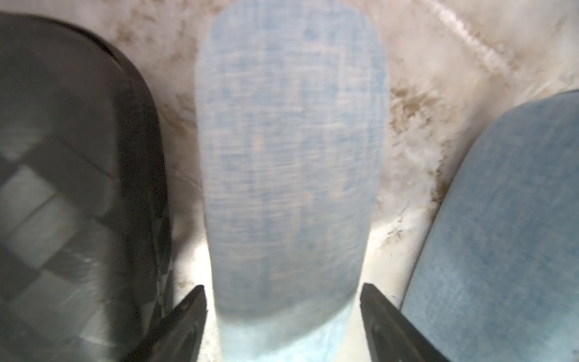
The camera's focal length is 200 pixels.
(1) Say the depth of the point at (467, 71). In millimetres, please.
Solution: 95 millimetres from the camera.
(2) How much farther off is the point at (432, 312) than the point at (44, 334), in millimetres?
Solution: Something like 42 millimetres.
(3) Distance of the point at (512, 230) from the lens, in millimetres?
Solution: Maybe 77 millimetres.
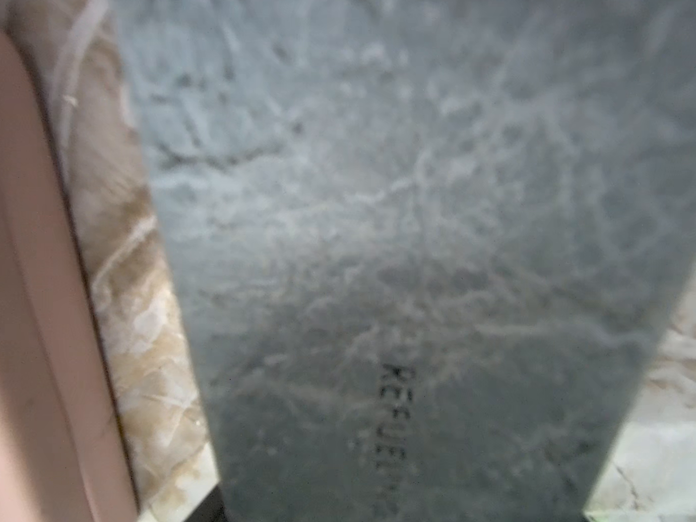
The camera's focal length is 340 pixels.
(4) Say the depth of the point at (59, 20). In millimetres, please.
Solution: 77 millimetres from the camera.
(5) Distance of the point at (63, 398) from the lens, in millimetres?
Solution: Maybe 94 millimetres.
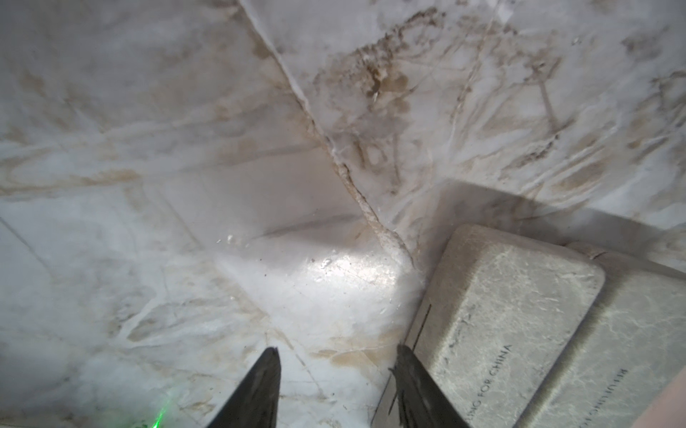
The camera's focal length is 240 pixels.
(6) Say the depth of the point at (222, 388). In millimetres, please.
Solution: 154 millimetres from the camera.
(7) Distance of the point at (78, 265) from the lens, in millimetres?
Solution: Maybe 123 millimetres.
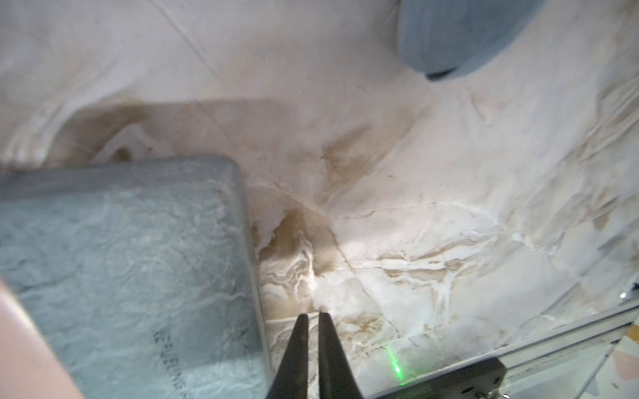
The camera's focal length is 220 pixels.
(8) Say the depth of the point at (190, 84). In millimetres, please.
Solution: 81 millimetres from the camera.
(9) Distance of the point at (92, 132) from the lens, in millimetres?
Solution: Maybe 79 millimetres.
